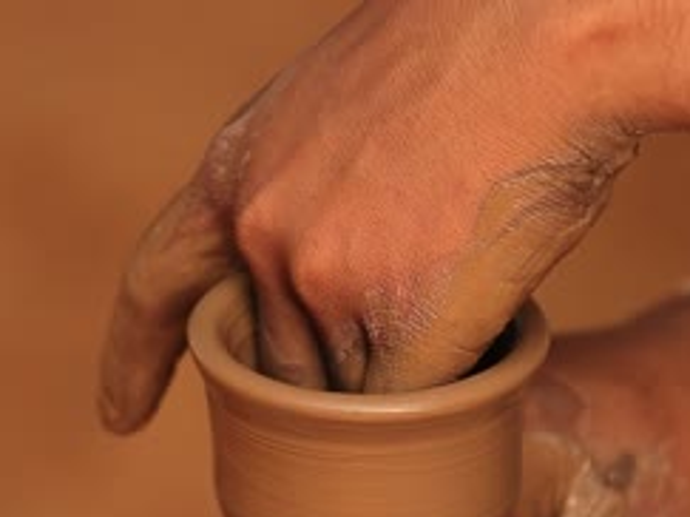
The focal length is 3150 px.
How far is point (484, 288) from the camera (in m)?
0.72
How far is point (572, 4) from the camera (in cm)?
70.6
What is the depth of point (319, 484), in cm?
71.4
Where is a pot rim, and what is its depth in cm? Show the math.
Pixel: (353, 404)
Endpoints: (191, 353), (523, 382)
Span in pixels = √((523 − 191)² + (382 − 353)²) = 333 px
True span ≈ 7.6 cm
Distance = focal length × true span ÷ span in pixels = 3150 × 7.6 ÷ 333 = 71.9 cm
